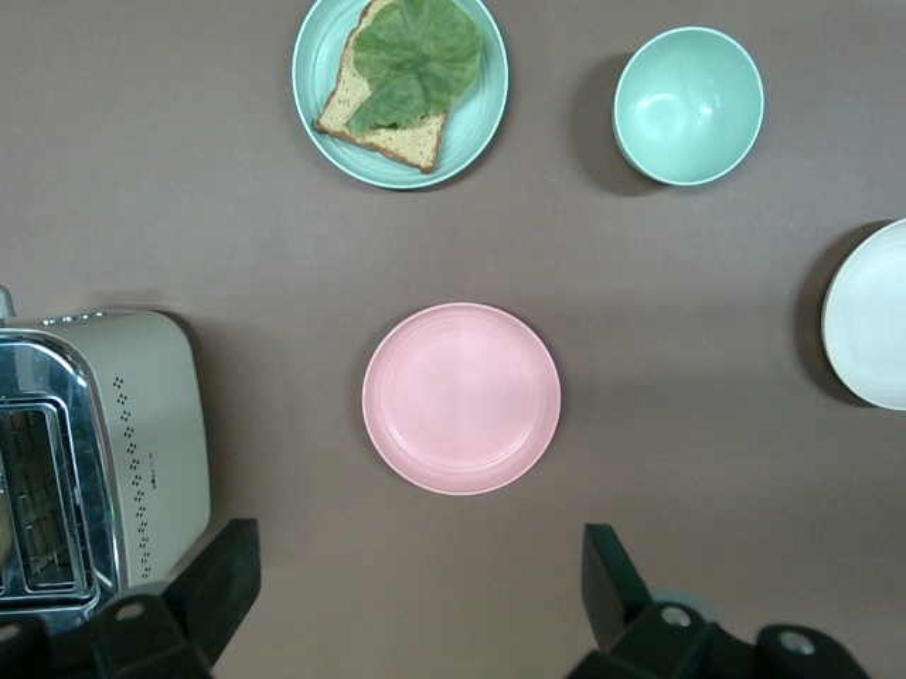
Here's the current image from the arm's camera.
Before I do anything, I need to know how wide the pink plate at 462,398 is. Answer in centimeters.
About 20.0 centimeters.
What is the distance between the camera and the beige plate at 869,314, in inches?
Around 21.8 inches.
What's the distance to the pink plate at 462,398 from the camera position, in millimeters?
The pink plate at 462,398 sits about 569 millimeters away.
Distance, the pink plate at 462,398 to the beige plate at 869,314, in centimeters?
Looks like 42.4 centimeters.
